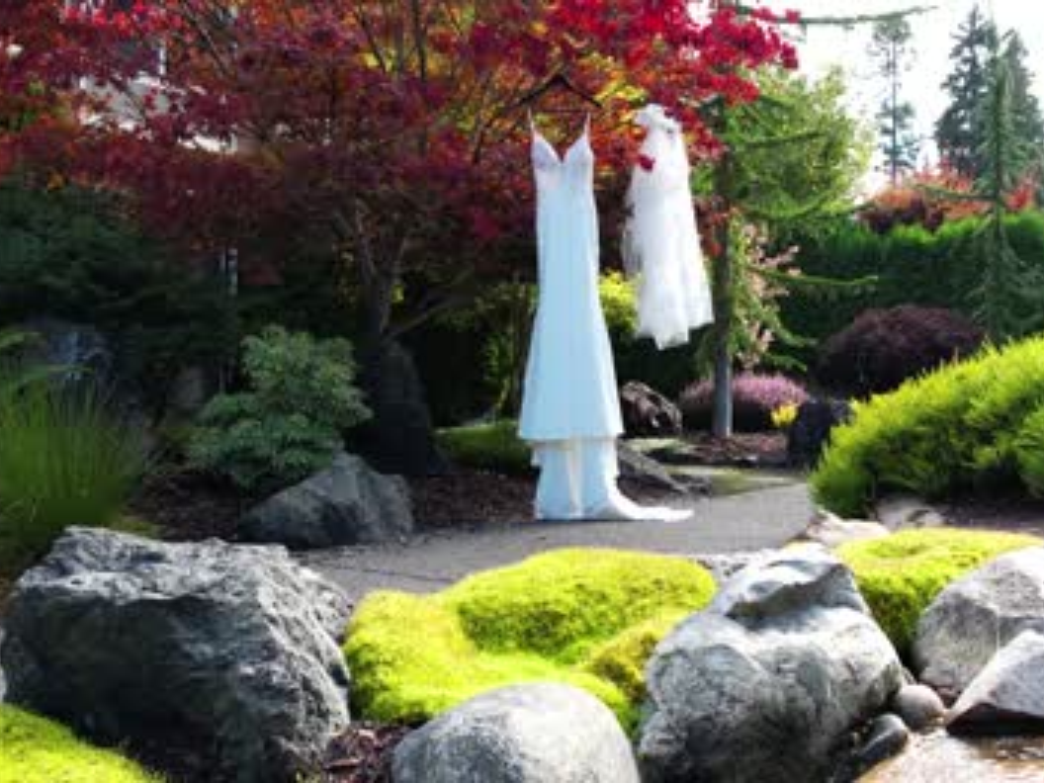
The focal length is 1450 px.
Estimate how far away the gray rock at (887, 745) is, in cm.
439.1
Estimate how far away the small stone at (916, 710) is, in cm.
469.5
